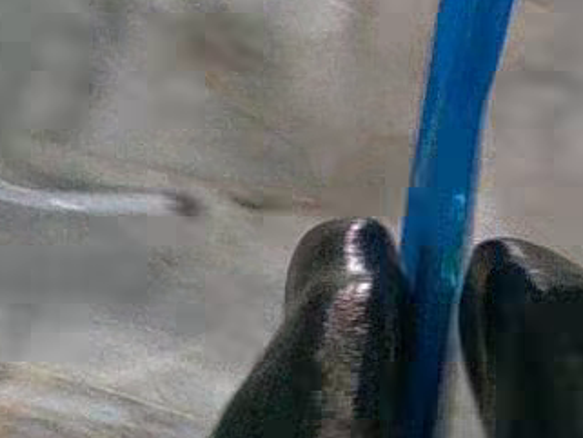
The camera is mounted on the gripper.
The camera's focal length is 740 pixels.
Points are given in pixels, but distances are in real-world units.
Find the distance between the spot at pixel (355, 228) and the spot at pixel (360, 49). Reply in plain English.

98.3 cm

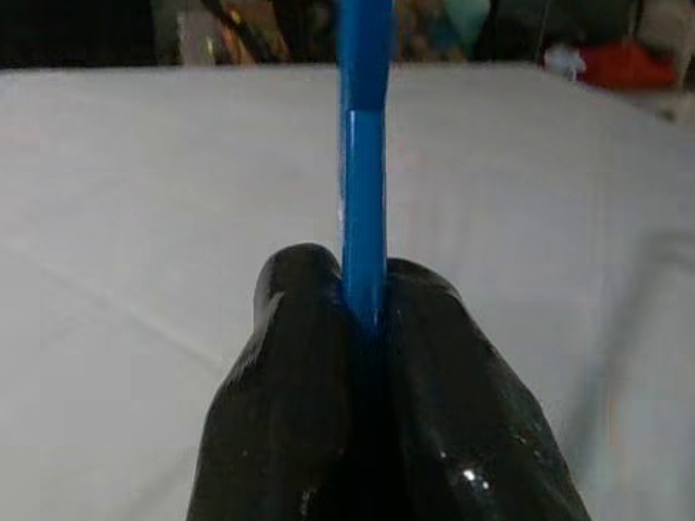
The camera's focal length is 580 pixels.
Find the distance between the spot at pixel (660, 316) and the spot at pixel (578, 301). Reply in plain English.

4.4 cm

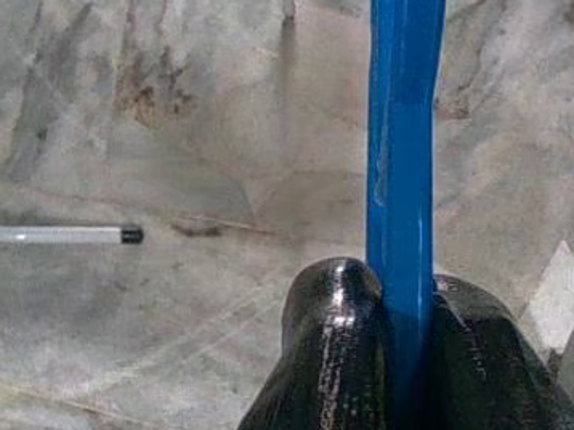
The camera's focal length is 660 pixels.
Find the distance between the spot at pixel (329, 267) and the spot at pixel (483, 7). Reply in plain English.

113.7 cm

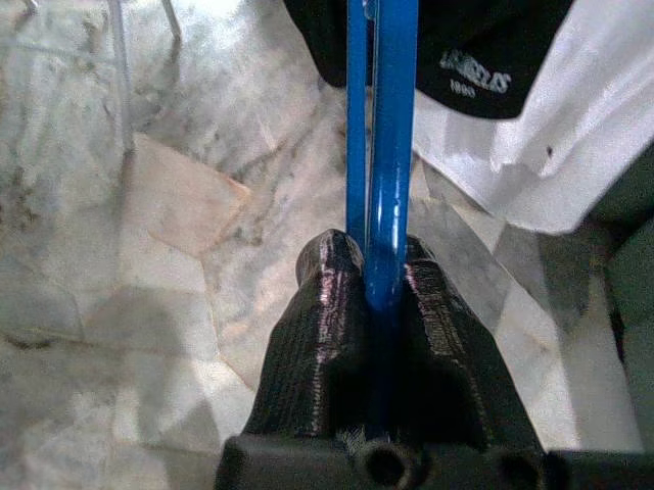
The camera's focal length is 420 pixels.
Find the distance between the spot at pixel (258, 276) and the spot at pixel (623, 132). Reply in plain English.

65.3 cm

